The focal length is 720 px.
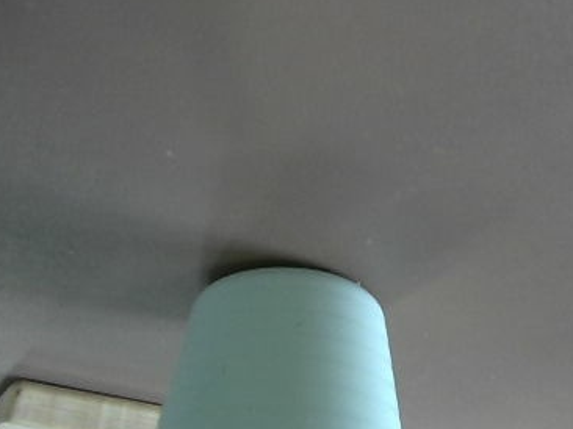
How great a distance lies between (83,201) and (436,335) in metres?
0.123

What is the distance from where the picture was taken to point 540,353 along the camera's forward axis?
250 mm

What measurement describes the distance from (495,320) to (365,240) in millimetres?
65

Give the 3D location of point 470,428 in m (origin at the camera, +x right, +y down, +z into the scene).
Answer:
(0.083, 0.097, 0.329)

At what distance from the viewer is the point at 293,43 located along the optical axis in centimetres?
13.2

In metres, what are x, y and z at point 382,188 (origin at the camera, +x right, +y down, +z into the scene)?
(0.023, -0.006, 0.170)

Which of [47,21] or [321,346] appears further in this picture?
[321,346]

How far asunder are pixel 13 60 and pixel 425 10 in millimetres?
79

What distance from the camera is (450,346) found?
0.818 ft

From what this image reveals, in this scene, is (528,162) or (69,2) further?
(528,162)

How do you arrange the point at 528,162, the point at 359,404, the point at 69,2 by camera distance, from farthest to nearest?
1. the point at 359,404
2. the point at 528,162
3. the point at 69,2

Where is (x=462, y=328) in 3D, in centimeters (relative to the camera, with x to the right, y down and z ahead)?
(5.8, 3.7, 23.6)

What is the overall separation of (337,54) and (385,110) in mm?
19

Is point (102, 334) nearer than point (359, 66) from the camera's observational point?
No

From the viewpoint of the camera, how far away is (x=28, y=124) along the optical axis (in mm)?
159

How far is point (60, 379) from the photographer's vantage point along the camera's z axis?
299 millimetres

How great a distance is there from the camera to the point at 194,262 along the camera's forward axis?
20.8cm

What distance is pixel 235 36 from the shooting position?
0.132 m

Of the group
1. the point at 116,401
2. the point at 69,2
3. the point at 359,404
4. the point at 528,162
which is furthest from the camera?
the point at 116,401

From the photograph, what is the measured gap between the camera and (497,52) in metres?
0.130

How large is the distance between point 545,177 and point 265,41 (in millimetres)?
74

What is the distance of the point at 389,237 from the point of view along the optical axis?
18.9 cm
